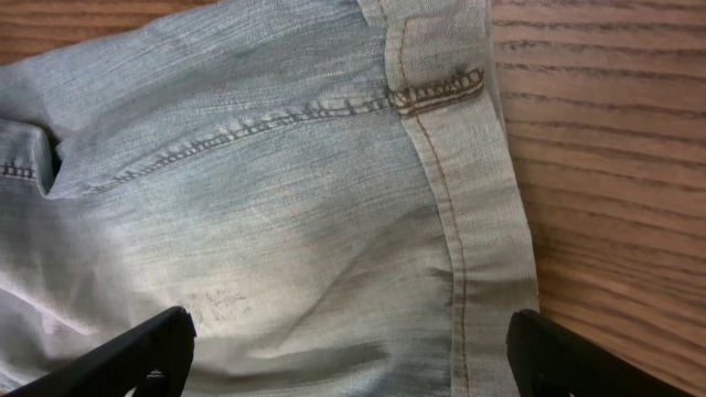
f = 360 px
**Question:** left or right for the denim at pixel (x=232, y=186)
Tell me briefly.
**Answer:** Hmm, left.

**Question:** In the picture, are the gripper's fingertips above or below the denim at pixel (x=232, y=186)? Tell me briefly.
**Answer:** The gripper's fingertips appear below the denim at pixel (x=232, y=186) in the picture.

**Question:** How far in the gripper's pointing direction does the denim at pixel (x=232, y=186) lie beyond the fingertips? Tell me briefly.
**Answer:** 3.8 in ahead.

